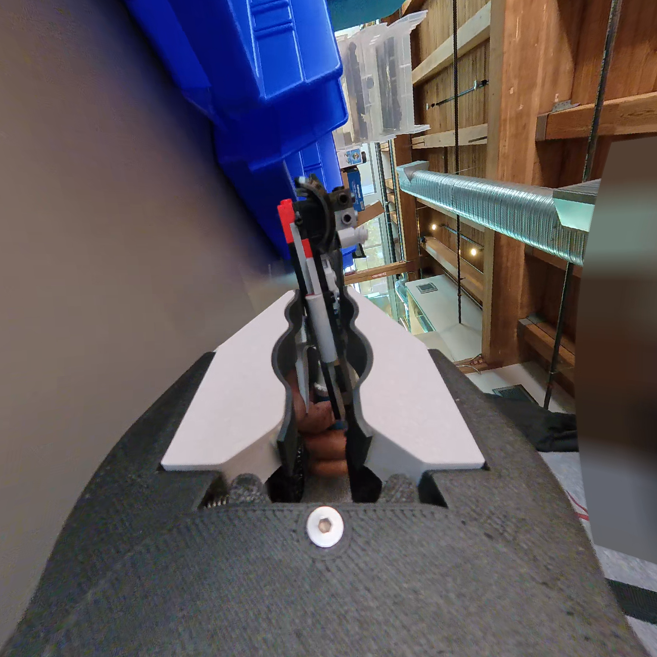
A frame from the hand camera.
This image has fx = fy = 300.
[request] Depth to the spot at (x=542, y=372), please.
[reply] roughly 438.9 cm
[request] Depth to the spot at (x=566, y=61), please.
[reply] roughly 286.9 cm
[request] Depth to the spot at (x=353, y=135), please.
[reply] roughly 145.1 cm
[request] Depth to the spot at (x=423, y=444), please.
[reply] roughly 6.8 cm
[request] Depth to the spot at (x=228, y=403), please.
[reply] roughly 7.7 cm
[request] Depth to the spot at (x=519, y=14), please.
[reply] roughly 269.7 cm
